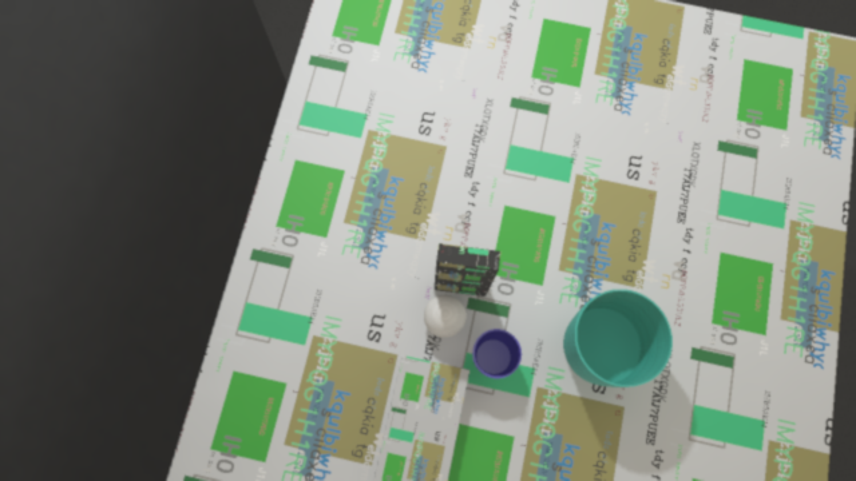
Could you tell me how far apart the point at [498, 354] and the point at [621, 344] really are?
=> 169 mm
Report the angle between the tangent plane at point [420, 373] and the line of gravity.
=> 90°
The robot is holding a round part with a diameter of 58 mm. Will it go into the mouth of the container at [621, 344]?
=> yes
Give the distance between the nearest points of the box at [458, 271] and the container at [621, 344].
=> 112 mm
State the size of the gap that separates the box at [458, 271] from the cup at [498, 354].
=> 52 mm
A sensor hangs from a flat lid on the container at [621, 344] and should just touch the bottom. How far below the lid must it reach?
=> 101 mm
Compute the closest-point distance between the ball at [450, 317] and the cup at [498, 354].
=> 26 mm
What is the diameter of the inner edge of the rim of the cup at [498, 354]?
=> 58 mm
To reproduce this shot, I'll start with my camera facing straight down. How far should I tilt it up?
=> 15°
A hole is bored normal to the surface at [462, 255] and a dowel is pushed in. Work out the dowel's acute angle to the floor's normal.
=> 0°
